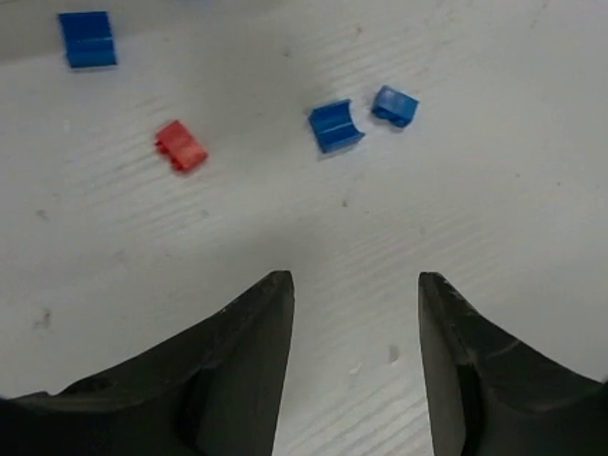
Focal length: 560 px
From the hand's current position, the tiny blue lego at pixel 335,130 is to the left.
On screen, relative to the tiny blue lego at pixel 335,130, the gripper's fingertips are lower.
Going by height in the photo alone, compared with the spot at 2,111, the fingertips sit lower.
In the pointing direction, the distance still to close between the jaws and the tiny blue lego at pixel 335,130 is 0.08 m.
